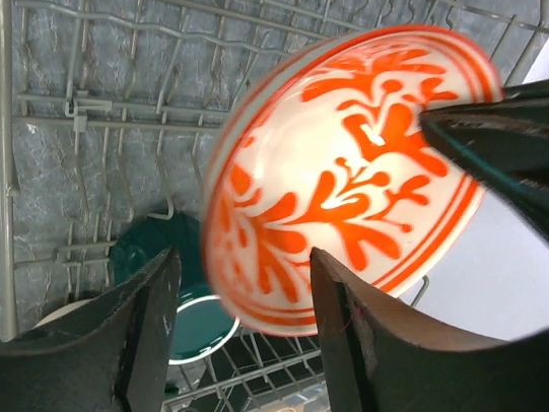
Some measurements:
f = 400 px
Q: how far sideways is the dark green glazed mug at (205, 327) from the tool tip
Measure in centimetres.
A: Around 3.0 centimetres to the left.
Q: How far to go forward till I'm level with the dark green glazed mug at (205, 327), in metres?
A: 0.036 metres.
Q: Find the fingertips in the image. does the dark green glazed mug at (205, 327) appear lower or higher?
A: The dark green glazed mug at (205, 327) is lower in the image.
